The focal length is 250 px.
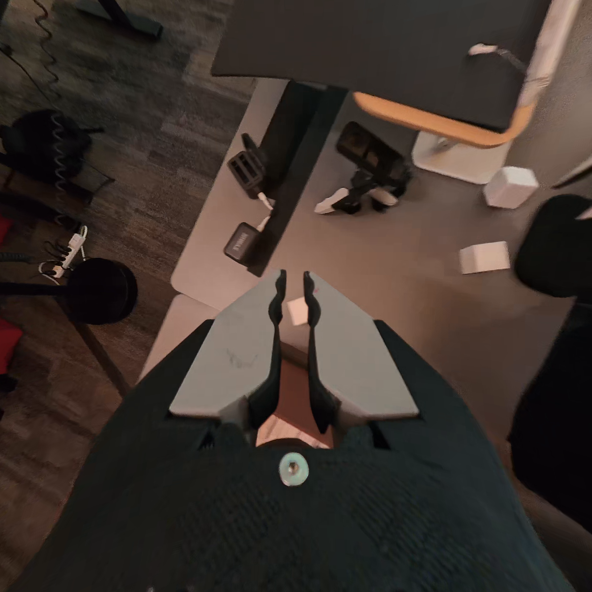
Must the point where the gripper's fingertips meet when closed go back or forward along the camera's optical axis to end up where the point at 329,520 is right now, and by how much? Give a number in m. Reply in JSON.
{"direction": "back", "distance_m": 0.109}

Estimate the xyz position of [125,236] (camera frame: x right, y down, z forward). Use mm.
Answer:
(-988, -344, 1438)

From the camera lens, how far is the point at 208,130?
1.397 meters

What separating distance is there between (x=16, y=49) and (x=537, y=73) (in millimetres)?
2710

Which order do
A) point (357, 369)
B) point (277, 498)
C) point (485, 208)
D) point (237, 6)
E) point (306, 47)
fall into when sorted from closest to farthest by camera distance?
1. point (277, 498)
2. point (357, 369)
3. point (306, 47)
4. point (237, 6)
5. point (485, 208)

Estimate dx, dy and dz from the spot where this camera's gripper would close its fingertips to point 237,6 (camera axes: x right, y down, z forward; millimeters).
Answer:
(-91, -438, 236)

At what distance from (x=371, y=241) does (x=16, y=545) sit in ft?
8.551

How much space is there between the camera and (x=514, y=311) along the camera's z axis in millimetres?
479

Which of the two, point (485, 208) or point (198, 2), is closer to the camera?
point (485, 208)

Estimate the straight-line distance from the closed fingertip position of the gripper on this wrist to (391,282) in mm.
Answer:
407

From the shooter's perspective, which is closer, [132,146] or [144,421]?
[144,421]

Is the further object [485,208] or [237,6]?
[485,208]

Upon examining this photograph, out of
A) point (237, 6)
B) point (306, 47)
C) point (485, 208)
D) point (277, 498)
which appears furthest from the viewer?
point (485, 208)

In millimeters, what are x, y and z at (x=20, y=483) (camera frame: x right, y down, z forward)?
(-1645, 1117, 1481)

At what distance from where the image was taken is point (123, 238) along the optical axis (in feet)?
4.722

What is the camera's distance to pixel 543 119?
1.581 ft

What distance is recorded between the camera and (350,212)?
491 millimetres

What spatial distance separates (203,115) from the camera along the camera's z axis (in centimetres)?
140.3

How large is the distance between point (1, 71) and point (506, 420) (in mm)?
2994

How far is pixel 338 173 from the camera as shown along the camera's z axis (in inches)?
20.74

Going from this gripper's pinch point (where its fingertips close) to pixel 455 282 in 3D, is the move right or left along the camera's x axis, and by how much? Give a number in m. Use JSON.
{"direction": "right", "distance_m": 0.317}

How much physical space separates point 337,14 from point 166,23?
1803 mm

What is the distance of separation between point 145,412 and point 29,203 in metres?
2.031

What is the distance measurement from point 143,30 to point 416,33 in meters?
1.906

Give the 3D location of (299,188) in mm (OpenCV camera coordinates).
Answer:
(8, -231, 536)

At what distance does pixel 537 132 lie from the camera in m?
0.483

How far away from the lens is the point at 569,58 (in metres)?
0.478
